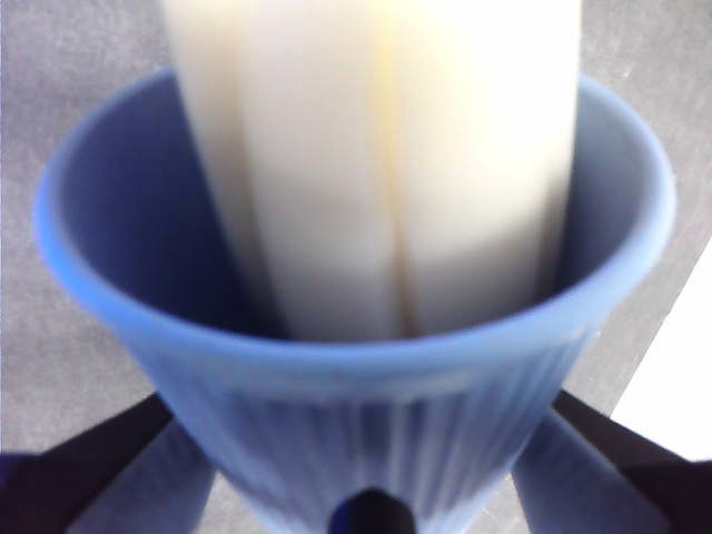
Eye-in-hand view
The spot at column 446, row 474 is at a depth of 6.8 centimeters.
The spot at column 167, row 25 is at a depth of 15.4 centimeters.
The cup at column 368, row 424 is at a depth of 6.1 centimeters.
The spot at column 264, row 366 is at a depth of 5.3 centimeters.
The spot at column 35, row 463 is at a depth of 5.4 centimeters.
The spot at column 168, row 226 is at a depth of 9.5 centimeters.
